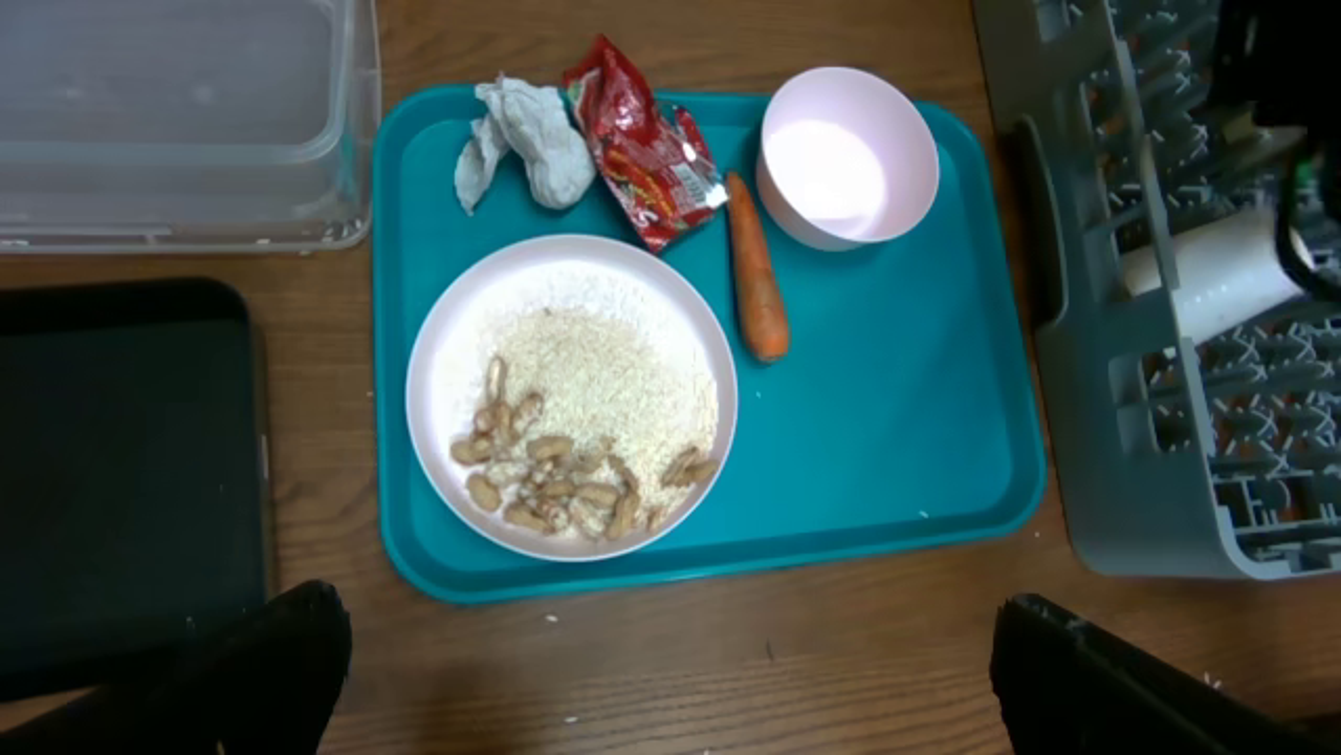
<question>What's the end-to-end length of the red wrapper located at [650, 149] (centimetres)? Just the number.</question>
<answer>12.0</answer>
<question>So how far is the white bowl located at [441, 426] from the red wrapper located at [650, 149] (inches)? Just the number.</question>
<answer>8.3</answer>
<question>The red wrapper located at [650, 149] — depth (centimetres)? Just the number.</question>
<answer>42.8</answer>
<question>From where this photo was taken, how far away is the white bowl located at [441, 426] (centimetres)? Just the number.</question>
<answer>37.6</answer>
